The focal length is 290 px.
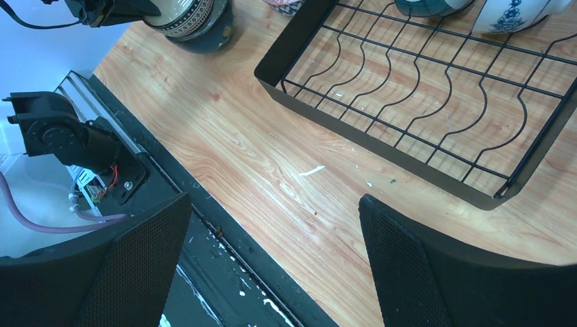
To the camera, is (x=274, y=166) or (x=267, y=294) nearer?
(x=267, y=294)

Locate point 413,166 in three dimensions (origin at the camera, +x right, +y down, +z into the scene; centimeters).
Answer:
(12.5, 0.5, 28.7)

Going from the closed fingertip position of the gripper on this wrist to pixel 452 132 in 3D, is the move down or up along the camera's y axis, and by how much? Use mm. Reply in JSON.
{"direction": "up", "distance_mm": 51}

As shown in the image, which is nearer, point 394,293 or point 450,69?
point 394,293

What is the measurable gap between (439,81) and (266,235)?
271 mm

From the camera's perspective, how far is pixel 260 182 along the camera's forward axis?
38.6cm

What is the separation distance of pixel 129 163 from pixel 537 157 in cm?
53.0

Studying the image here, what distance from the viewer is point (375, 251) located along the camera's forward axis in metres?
0.122

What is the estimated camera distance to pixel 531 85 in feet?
0.969

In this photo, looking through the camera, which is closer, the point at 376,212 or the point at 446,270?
the point at 446,270

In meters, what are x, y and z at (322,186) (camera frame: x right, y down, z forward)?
(0.043, 0.029, 0.351)

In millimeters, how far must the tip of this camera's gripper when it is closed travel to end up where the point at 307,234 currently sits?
204

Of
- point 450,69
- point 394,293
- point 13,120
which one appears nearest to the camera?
point 394,293

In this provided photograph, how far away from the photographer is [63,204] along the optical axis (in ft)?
1.724

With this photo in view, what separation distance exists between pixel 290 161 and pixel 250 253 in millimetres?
126

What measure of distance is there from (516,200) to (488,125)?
0.259 ft

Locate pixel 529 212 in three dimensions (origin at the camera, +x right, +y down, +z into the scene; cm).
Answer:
(22.3, 4.7, 26.6)

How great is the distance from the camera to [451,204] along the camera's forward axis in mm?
293

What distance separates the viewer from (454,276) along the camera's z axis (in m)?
0.066

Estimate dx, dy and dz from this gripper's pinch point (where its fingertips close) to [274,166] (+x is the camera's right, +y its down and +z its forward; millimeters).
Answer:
(-9, -13, 235)

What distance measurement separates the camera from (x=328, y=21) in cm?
40.1

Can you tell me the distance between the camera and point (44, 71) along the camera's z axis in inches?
25.01

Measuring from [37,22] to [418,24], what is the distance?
706 millimetres

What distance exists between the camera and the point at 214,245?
1.258ft

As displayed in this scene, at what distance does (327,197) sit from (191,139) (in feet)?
0.787

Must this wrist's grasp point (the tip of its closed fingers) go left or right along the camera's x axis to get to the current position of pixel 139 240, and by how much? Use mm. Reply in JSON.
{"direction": "left", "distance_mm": 43}

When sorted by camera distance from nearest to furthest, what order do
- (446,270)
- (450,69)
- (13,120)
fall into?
(446,270), (450,69), (13,120)
